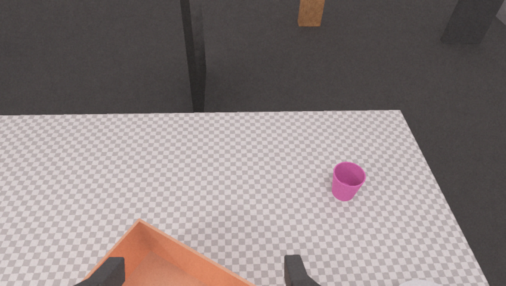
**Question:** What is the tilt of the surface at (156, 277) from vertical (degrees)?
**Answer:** 90°

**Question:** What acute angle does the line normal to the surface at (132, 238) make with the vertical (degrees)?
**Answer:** 90°

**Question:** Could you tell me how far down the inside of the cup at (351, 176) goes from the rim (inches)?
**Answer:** 1.6 inches

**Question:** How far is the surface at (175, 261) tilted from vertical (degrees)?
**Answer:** 0°

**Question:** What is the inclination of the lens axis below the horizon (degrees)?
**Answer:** 47°

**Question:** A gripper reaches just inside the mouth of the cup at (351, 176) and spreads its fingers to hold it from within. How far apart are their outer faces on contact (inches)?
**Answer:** 1.6 inches

